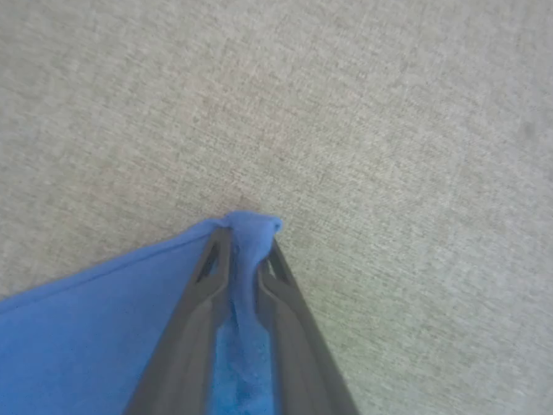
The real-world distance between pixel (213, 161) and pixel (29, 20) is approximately 3.0 in.
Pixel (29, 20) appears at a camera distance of 3.4 in.
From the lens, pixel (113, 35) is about 3.6 in away.
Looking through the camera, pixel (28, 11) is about 3.4 in away.
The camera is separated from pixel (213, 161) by 4.0 in.
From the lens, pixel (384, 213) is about 4.5 in away.
